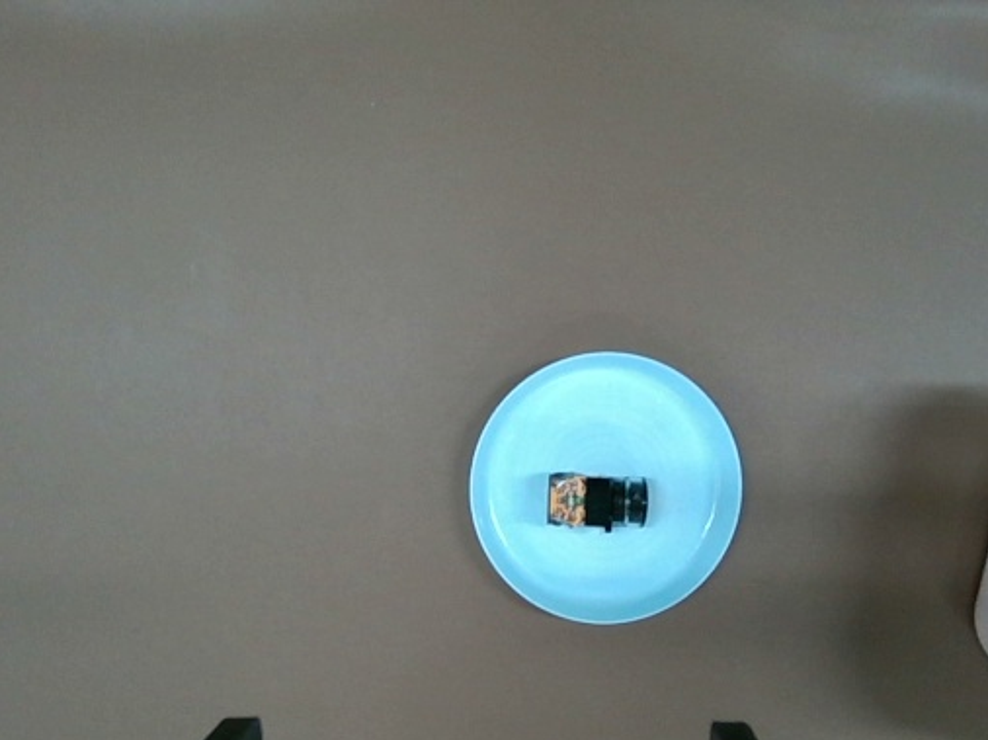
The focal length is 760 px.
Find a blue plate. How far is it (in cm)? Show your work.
Location: (616, 414)
Edge pixels: (606, 352), (606, 623)
Apparent span = 623 - 352 = 271 px
Actual span ~ 18.7 cm
Distance from the camera = focal length * actual span / apparent span = 760 * 18.7 / 271 = 52.4 cm
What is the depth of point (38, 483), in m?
0.518
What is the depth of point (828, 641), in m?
0.549
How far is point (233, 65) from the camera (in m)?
0.504
